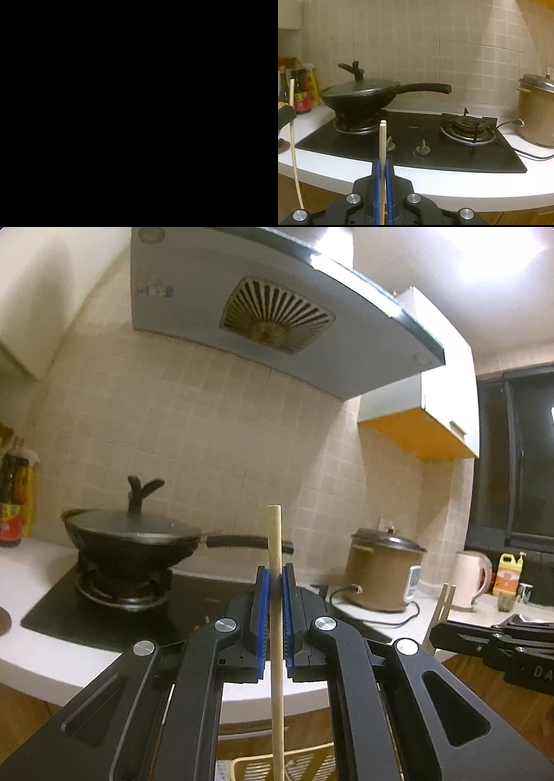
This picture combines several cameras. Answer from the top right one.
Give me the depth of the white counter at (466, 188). 343 millimetres
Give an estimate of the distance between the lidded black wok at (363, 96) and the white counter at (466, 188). 376 millimetres
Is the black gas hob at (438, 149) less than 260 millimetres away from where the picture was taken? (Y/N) N
